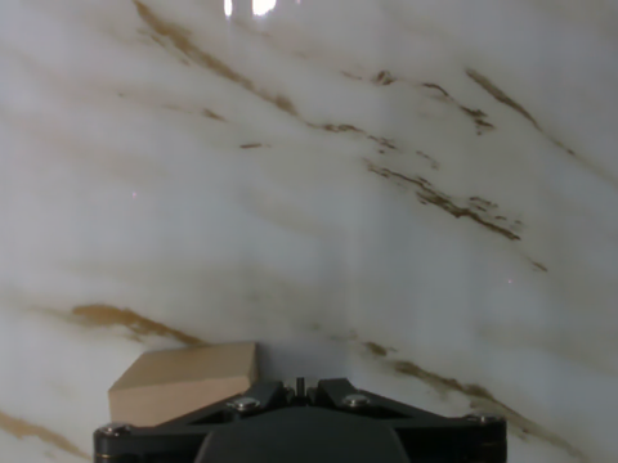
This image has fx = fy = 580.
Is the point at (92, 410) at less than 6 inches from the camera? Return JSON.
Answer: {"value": false}
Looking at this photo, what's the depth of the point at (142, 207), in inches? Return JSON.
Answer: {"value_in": 11.4}
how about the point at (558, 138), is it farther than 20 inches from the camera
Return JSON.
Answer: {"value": false}
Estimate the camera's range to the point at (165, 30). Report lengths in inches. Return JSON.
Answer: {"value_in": 11.3}
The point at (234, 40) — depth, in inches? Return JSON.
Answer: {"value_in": 11.4}
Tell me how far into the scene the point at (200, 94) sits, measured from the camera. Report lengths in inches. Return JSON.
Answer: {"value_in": 11.4}
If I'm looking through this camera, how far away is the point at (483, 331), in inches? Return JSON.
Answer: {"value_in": 11.9}
